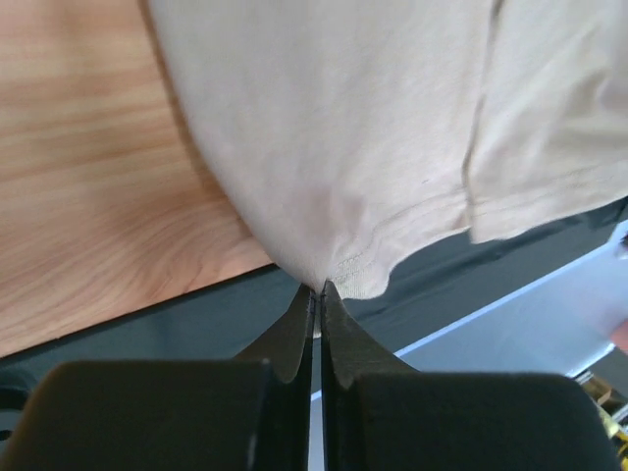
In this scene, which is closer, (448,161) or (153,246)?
(153,246)

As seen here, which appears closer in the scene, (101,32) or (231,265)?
(101,32)

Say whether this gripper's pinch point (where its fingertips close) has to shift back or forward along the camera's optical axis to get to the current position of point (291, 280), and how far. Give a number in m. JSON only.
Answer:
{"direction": "forward", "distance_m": 0.029}

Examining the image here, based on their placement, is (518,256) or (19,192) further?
(518,256)

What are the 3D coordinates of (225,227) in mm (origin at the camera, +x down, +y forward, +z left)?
(-4, 145, 36)

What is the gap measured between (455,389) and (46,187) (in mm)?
119

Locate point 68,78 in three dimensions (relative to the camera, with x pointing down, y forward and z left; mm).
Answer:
(-40, 95, 64)

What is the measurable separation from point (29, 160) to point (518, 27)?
0.604 ft

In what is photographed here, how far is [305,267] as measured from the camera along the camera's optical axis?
16.7cm

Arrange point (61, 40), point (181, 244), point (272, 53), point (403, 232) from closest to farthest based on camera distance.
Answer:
point (61, 40)
point (272, 53)
point (181, 244)
point (403, 232)

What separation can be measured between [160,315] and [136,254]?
0.100 ft

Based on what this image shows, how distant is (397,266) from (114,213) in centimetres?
14.3

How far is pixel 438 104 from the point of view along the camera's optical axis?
0.161 metres

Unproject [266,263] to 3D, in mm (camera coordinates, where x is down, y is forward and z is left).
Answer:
(11, 166, 24)

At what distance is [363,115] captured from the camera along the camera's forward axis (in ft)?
0.482

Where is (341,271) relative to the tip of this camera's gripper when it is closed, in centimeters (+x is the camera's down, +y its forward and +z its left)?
(-0.5, 3.2, -1.1)

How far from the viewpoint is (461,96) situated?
0.540ft

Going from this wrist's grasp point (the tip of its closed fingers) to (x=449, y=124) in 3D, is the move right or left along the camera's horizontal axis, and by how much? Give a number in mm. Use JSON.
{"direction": "right", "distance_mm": 59}

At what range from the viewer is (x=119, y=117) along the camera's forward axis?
106 millimetres

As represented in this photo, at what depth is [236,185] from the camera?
13.6cm

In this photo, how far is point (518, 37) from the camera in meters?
0.162

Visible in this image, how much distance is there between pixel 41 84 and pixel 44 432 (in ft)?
0.314

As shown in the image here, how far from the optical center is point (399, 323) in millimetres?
249

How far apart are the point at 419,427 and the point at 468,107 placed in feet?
0.552

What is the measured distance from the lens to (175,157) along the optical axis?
120 millimetres

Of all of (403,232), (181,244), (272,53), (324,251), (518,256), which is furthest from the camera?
(518,256)

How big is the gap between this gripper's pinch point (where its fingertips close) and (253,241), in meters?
0.033
